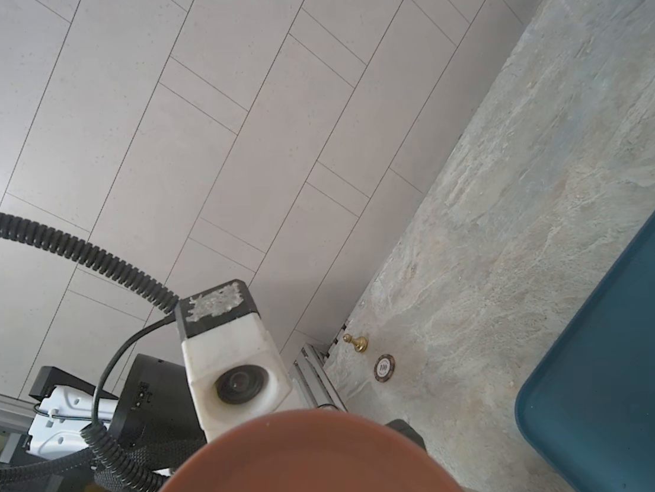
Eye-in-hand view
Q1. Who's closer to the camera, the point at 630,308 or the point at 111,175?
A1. The point at 630,308

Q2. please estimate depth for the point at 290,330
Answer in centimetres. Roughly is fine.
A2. 76 centimetres

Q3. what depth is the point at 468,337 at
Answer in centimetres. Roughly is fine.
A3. 49 centimetres

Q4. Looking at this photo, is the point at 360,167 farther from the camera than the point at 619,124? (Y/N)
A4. Y

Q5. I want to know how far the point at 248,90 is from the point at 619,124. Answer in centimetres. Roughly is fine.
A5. 48 centimetres

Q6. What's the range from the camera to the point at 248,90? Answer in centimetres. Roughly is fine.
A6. 64 centimetres

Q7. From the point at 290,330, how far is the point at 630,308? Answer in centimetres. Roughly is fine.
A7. 54 centimetres

